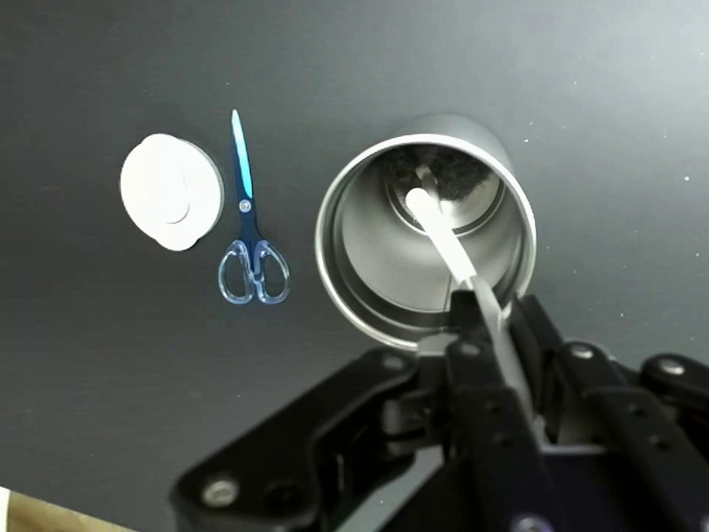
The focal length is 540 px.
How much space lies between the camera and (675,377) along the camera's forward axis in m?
0.111

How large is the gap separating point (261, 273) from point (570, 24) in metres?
0.308

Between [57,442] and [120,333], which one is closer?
[120,333]

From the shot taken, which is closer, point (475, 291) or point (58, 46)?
point (475, 291)

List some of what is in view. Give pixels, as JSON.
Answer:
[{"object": "slim white long-handled brush", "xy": [444, 236]}]

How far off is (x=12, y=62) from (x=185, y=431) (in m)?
0.354

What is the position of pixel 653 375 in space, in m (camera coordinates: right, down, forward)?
(0.066, 0.024, 0.115)

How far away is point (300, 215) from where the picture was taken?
454 mm

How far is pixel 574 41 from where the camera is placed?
37.6 centimetres

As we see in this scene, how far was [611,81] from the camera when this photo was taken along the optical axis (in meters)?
0.377

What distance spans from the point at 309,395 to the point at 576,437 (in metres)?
0.057

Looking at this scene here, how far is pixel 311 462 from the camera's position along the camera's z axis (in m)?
0.091

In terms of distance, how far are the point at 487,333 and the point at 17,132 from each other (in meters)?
0.493

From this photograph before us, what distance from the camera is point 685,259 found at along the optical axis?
397 millimetres

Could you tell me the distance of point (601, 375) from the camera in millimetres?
113

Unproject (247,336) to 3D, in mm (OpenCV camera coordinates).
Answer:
(-95, 63, 495)

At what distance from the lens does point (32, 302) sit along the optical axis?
1.746ft

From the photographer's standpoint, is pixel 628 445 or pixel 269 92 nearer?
pixel 628 445
